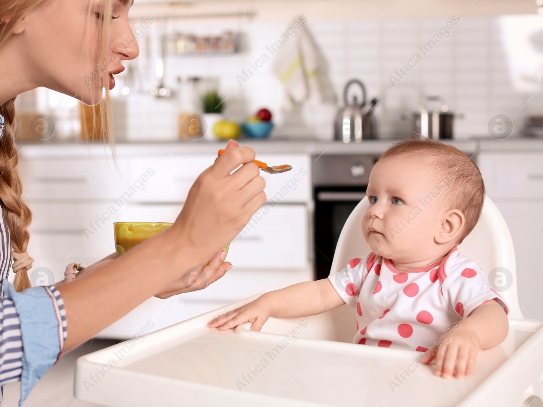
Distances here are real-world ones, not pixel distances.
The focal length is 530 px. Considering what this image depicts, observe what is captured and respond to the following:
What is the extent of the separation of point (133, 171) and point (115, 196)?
136 mm

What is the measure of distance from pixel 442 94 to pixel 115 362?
2575mm

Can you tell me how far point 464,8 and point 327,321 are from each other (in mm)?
2309

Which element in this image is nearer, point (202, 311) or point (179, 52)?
point (202, 311)

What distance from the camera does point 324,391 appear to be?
1.72ft

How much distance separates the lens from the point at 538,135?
7.96ft

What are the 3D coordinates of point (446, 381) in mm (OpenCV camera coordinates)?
(182, 185, 557)

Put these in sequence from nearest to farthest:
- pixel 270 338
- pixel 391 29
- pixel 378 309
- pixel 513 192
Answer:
pixel 270 338 → pixel 378 309 → pixel 513 192 → pixel 391 29

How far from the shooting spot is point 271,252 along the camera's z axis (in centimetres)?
230

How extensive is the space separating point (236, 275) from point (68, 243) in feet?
2.59

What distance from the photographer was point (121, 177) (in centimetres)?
228

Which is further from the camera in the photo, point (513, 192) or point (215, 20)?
point (215, 20)

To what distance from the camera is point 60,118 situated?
299 centimetres

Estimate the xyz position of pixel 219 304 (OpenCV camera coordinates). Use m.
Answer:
(-0.24, 0.46, 2.41)

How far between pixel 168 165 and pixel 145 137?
2.69 feet

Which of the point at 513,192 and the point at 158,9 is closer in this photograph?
the point at 513,192

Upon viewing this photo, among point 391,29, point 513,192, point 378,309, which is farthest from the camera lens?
point 391,29

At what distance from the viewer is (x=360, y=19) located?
284 centimetres

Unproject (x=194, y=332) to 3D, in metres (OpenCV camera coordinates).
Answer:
(-0.11, 0.18, 0.73)

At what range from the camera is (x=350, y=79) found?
286cm

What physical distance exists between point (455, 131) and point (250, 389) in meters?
2.55

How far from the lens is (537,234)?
2.16m

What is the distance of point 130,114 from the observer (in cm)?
306
